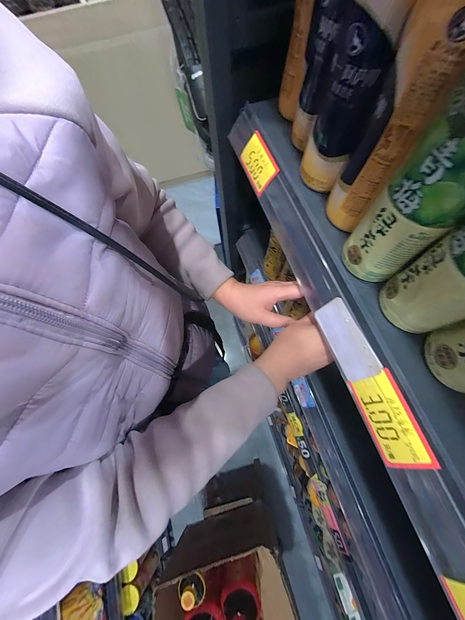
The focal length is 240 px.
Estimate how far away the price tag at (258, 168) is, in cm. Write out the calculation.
Endpoints: (256, 130), (258, 196)
Actual size ≈ 9.6 cm
Size in the image = sqrt((258 - 256)^2 + (196 - 130)^2) = 66 px
Depth = focal length * actual size / size in the image = 240 * 9.6 / 66 = 34.9 cm
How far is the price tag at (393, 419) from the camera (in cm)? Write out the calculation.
Endpoints: (366, 378), (415, 469)
Actual size ≈ 9.9 cm
Size in the image = sqrt((415 - 366)^2 + (469 - 378)^2) = 103 px
Depth = focal length * actual size / size in the image = 240 * 9.9 / 103 = 23.1 cm
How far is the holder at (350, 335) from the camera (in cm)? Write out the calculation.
Endpoints: (323, 305), (367, 378)
Actual size ≈ 9.2 cm
Size in the image = sqrt((367 - 323)^2 + (378 - 305)^2) = 85 px
Depth = focal length * actual size / size in the image = 240 * 9.2 / 85 = 26.0 cm
